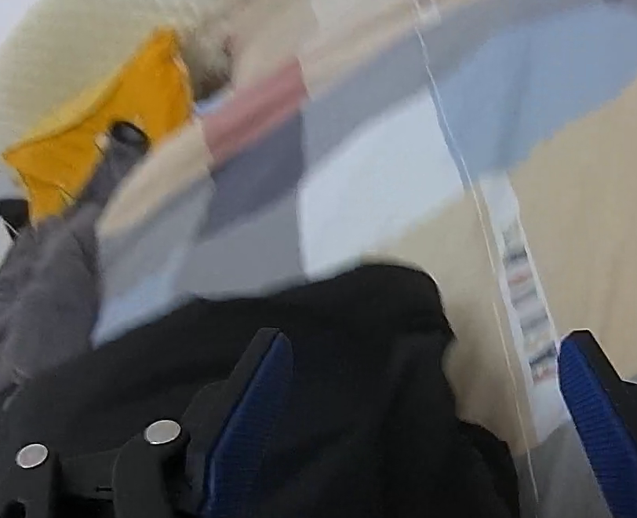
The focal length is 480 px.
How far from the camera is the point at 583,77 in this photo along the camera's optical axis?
38.4 cm

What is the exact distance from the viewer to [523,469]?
237 millimetres

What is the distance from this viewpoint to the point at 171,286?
0.584 metres

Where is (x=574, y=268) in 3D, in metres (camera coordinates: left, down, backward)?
(-0.172, 0.009, -0.294)

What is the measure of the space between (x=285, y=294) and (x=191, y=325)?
0.185 ft

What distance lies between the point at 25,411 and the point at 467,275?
12.79 inches

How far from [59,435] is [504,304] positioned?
29.6 cm

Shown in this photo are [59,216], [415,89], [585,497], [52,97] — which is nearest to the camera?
[585,497]

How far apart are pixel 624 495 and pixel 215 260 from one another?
1.761 feet

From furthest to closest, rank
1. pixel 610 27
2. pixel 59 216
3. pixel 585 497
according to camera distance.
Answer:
1. pixel 59 216
2. pixel 610 27
3. pixel 585 497

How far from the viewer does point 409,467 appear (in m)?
0.172

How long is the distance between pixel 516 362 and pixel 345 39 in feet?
1.870

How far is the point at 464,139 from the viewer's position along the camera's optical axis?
43.1 cm

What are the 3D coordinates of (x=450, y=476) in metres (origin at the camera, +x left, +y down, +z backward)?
(-0.047, 0.084, -0.167)

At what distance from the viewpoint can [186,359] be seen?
0.803 feet

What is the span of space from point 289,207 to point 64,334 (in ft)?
1.295

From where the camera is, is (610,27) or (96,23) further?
(96,23)

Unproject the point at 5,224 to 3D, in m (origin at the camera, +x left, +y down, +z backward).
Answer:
(1.054, -0.079, -1.355)

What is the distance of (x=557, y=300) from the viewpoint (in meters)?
0.289

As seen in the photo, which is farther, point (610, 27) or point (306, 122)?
point (306, 122)

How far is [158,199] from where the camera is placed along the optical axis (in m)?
0.750

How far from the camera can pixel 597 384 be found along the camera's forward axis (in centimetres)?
8.0

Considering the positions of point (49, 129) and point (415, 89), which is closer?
point (415, 89)
